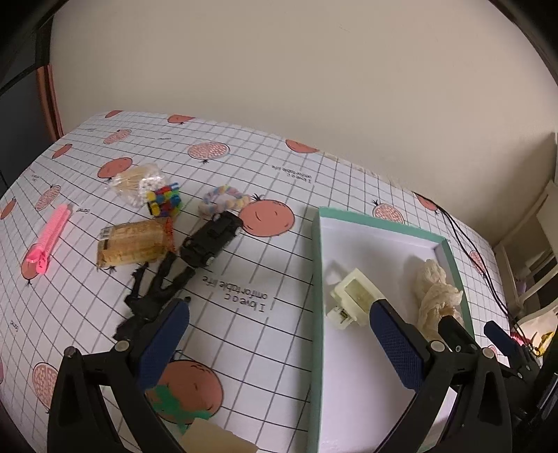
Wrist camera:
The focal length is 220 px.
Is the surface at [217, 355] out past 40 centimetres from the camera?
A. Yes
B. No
B.
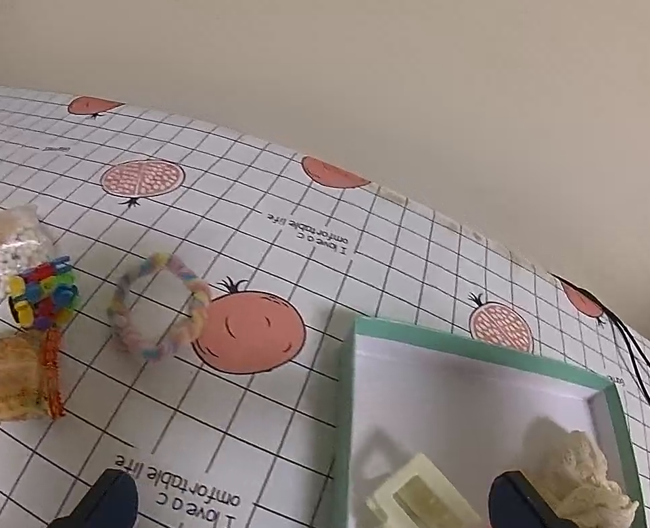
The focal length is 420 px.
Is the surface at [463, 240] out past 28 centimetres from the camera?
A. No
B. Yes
B.
